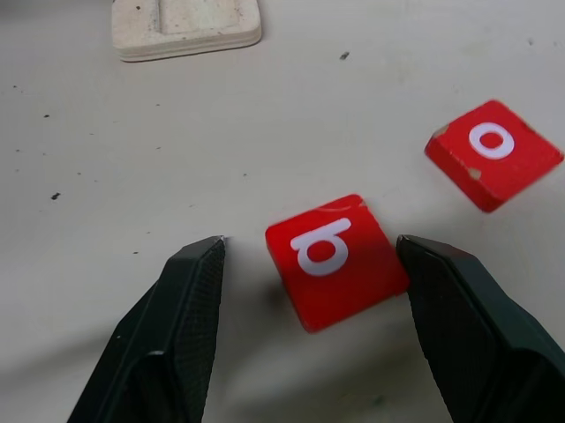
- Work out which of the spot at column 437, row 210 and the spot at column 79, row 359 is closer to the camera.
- the spot at column 79, row 359
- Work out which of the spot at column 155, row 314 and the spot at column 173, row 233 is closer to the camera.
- the spot at column 155, row 314
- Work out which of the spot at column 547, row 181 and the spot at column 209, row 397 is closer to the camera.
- the spot at column 209, row 397
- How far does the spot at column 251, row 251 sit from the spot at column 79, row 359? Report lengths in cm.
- 5.5cm
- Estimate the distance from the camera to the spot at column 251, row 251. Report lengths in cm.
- 10.7cm
